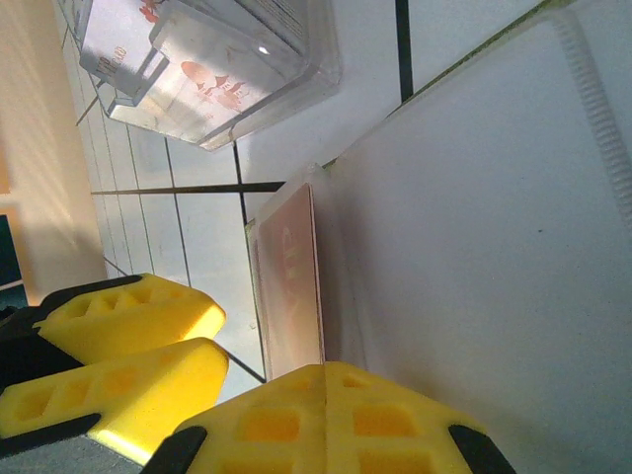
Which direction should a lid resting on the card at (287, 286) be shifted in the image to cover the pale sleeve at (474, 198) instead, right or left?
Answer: Right
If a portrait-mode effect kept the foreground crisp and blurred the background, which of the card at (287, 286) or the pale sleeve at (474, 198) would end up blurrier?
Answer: The card
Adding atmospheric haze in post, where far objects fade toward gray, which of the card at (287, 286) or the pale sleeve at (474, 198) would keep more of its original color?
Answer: The pale sleeve
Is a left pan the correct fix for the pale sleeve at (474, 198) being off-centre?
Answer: No
